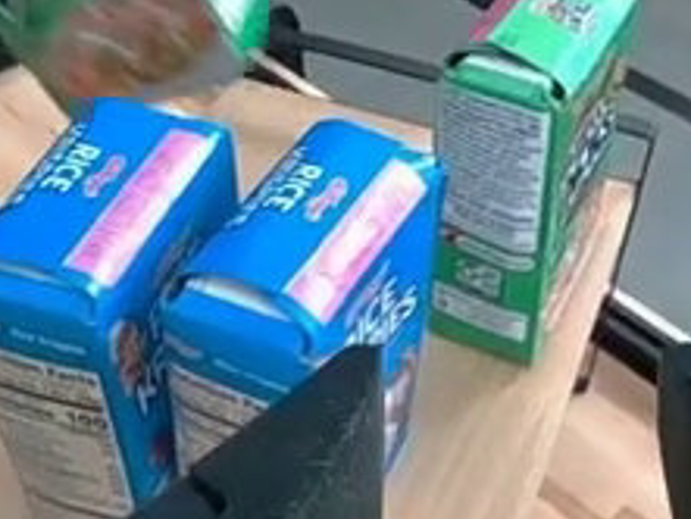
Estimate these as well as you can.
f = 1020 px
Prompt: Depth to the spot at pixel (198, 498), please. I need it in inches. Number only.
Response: 3

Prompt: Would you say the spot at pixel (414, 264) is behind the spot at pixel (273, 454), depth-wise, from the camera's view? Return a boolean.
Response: True

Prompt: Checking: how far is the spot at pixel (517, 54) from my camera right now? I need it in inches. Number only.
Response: 11

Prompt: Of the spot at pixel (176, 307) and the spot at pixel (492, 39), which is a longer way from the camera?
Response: spot at pixel (492, 39)

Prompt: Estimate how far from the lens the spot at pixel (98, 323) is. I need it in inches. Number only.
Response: 9

